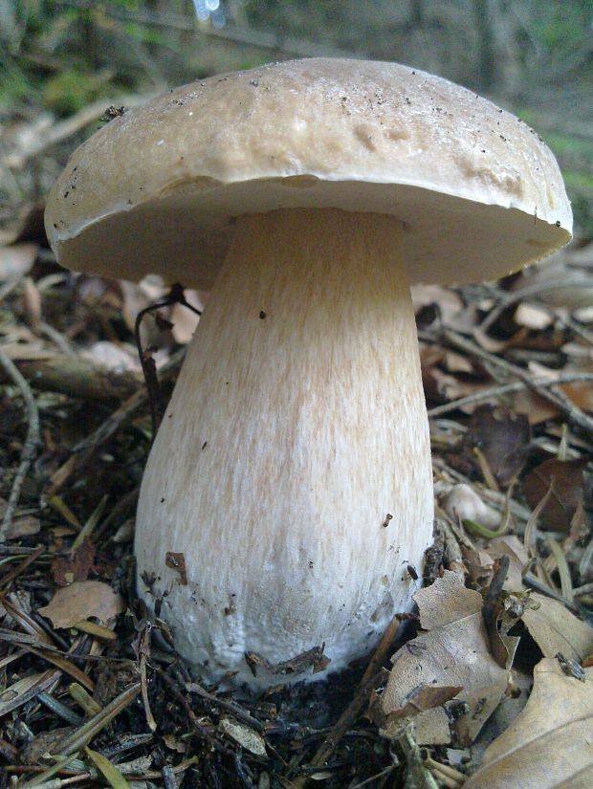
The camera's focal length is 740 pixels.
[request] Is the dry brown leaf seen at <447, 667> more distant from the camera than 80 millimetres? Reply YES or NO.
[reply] YES
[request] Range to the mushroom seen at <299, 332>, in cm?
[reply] roughly 19.0 centimetres
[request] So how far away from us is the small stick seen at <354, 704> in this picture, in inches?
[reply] roughly 7.0 inches
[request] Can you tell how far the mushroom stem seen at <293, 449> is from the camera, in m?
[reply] roughly 0.182 metres
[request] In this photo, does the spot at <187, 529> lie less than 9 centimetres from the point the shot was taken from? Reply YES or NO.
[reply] NO
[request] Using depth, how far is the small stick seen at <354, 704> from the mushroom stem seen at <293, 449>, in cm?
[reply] roughly 6.3 centimetres
